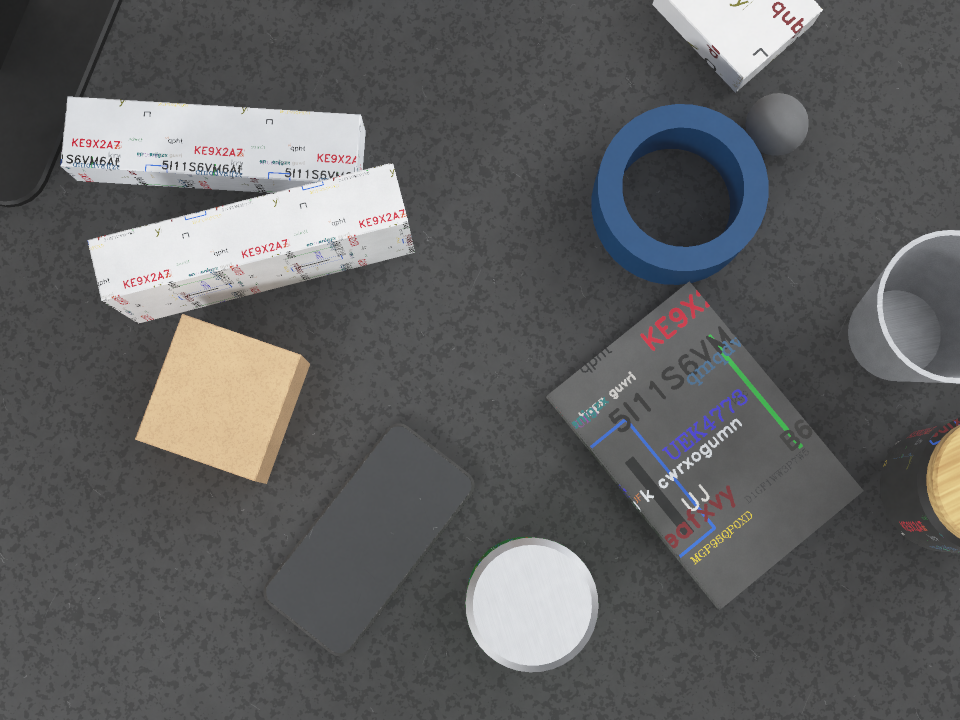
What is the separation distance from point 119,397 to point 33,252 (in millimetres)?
112

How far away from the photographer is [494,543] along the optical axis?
2.871 ft

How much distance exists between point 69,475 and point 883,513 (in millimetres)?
521

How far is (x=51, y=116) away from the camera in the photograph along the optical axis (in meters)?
0.898

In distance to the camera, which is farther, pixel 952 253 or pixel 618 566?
pixel 618 566

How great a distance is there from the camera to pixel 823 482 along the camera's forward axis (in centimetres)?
86.8

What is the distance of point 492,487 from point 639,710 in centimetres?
16.7

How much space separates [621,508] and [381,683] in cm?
18.7

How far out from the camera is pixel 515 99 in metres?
0.911

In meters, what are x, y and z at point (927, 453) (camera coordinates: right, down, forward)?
(0.260, 0.054, 0.801)

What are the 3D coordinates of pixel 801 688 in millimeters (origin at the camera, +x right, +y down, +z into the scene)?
(202, 206, 864)

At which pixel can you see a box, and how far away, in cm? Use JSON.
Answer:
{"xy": [223, 399], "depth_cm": 83.8}

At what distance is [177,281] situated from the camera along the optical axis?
80.5cm

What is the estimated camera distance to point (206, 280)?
821 millimetres

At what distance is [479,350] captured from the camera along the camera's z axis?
2.921ft

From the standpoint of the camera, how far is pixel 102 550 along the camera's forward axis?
2.867 ft
